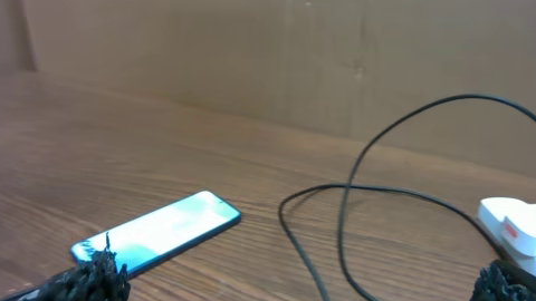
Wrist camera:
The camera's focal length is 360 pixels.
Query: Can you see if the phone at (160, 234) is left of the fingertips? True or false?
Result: True
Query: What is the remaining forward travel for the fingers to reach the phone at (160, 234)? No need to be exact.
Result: 9 inches
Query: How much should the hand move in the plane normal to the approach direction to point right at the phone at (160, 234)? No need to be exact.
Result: Left: 6 inches, then down: 7 inches
